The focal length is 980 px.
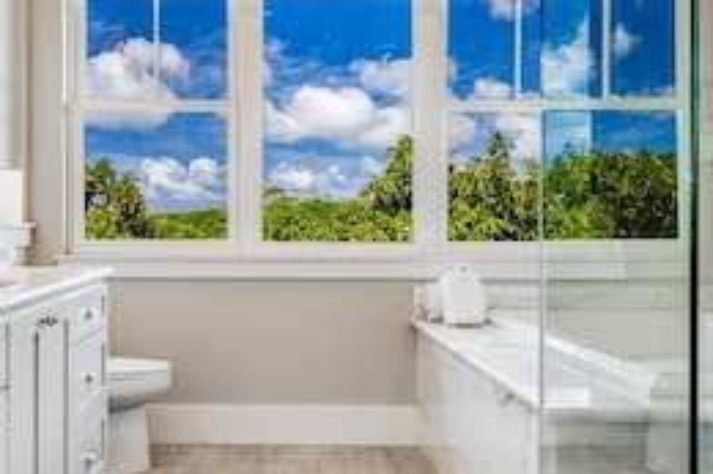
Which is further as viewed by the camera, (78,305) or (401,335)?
(401,335)

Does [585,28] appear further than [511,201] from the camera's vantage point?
No

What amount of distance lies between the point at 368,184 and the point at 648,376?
3.20 meters

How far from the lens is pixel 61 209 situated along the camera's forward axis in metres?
4.31

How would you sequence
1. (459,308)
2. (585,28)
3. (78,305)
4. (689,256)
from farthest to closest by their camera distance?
(459,308)
(78,305)
(585,28)
(689,256)

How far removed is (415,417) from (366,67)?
1.61 meters

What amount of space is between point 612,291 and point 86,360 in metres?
1.99

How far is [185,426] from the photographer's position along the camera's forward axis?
4.37 m

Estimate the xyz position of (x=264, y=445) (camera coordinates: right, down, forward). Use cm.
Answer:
(-42, 93, 438)

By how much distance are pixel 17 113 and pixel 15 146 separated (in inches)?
5.8

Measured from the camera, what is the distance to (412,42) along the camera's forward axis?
459cm

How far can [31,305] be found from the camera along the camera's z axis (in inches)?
91.9

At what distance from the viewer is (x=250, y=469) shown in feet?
12.9

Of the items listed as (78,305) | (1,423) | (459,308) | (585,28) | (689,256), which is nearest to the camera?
(689,256)

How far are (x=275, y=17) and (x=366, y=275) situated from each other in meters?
1.26

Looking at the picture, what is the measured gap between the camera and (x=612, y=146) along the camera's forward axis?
63.2 inches

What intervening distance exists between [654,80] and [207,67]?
10.7 ft

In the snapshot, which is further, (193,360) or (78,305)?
(193,360)

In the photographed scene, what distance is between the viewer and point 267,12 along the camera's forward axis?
451cm

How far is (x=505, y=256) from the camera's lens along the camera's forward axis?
15.2ft

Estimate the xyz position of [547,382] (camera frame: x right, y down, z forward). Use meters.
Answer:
(0.35, 0.27, 1.93)

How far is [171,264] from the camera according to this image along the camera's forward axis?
436 centimetres

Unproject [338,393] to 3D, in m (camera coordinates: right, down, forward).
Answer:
(-0.09, 0.71, 4.47)
